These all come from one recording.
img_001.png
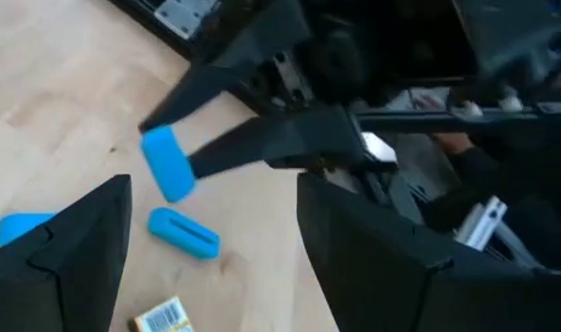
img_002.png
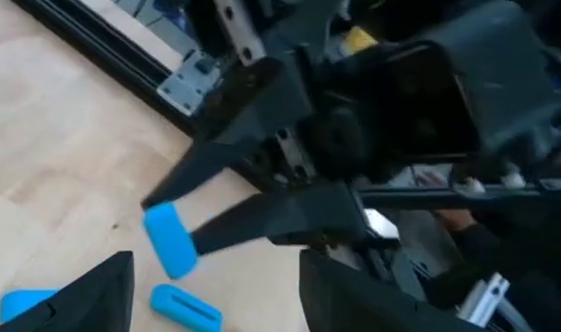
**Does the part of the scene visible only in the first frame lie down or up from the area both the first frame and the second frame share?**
down

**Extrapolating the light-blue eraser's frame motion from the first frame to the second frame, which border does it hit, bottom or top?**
bottom

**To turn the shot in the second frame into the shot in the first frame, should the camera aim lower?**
yes

